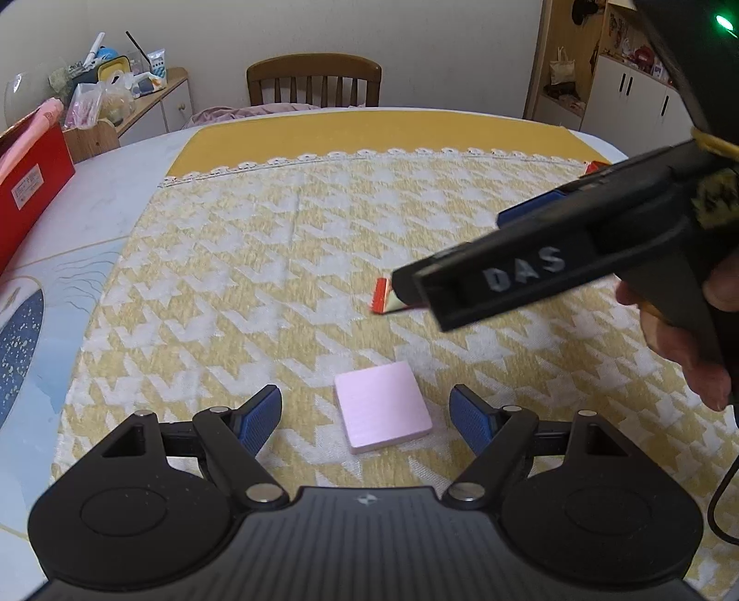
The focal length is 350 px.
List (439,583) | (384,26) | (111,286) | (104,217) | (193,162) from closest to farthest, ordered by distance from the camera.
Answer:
(439,583) < (111,286) < (104,217) < (193,162) < (384,26)

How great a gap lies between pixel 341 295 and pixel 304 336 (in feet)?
0.13

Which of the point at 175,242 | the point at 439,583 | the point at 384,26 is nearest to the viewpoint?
the point at 439,583

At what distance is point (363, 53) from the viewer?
93.4 centimetres

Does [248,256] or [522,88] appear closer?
[248,256]

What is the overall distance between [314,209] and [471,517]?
285 millimetres

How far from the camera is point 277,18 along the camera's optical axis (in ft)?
2.56

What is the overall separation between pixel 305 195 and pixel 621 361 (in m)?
0.30

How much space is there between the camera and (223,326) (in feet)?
0.69

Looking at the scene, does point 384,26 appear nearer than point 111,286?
No

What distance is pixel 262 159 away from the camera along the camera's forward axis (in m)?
0.37

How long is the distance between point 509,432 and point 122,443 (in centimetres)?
10.5

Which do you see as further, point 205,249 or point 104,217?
point 104,217

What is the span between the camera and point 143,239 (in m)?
0.27

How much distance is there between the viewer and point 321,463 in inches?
6.20

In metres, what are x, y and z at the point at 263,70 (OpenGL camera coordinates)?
(-0.329, 0.767, -0.883)

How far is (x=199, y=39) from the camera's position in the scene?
29.84 inches

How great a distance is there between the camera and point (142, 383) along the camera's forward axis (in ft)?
0.59

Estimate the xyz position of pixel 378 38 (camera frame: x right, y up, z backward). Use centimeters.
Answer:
(4.2, 90.5, -89.7)

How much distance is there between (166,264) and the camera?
9.84 inches

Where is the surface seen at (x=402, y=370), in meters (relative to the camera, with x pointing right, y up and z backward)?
(0.019, -0.033, -0.183)

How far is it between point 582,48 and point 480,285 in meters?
3.32

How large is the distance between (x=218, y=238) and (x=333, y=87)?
36.70 inches
